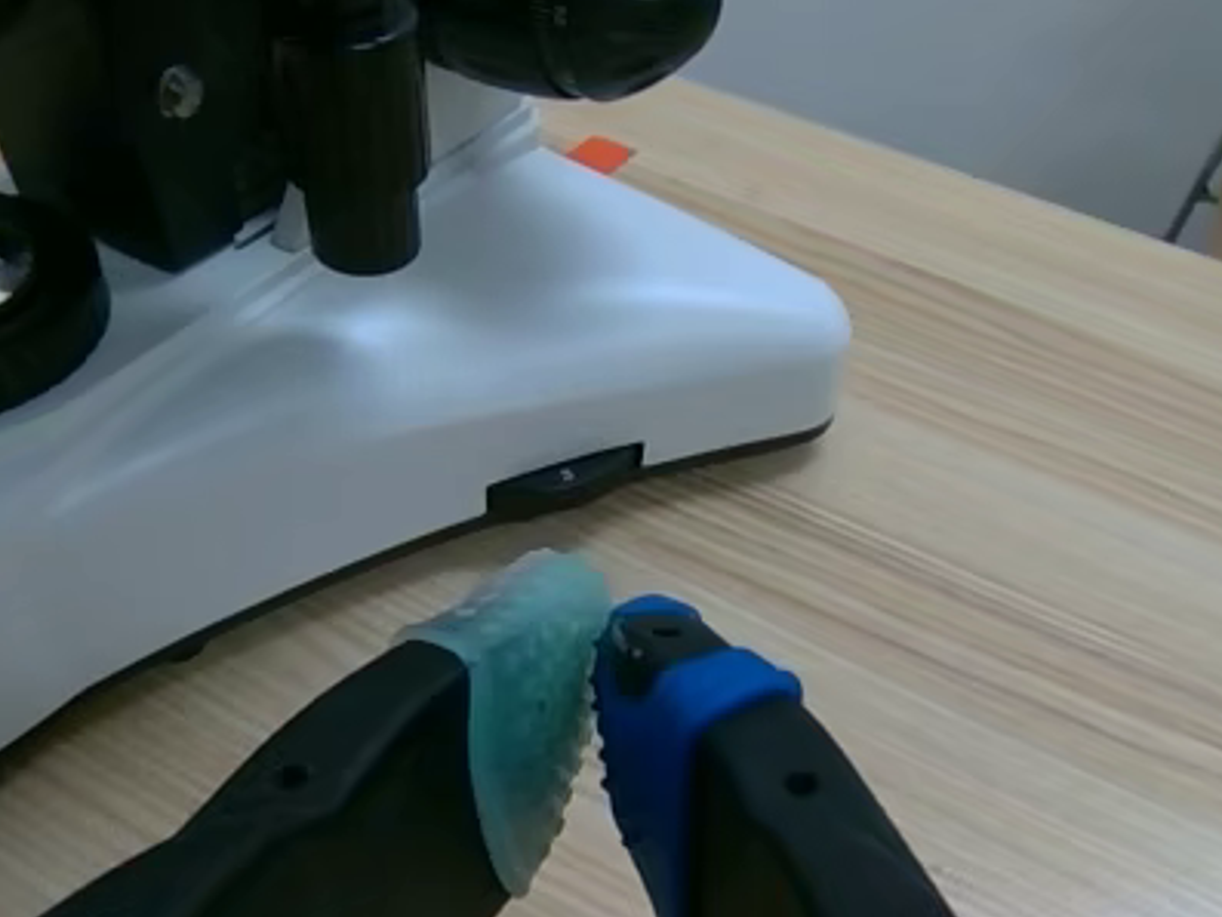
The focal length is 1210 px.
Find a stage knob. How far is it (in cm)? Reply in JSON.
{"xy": [361, 146], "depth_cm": 21.3}
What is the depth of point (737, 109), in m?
0.481
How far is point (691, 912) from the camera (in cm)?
10.5
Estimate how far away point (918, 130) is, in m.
1.292
